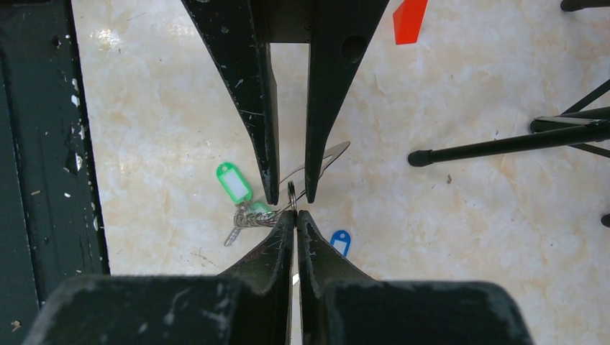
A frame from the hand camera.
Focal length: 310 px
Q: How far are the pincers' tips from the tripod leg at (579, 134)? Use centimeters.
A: 22.2 centimeters
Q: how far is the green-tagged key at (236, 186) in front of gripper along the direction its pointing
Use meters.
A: 0.124 meters
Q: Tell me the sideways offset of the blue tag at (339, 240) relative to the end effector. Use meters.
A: right by 0.043 meters
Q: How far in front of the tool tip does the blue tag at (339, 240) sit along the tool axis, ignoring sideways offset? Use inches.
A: 3.4 inches
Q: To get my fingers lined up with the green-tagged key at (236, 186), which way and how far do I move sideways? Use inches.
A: left by 2.7 inches
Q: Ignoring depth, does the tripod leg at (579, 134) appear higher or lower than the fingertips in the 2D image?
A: higher
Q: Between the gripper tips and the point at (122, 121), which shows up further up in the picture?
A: the point at (122, 121)
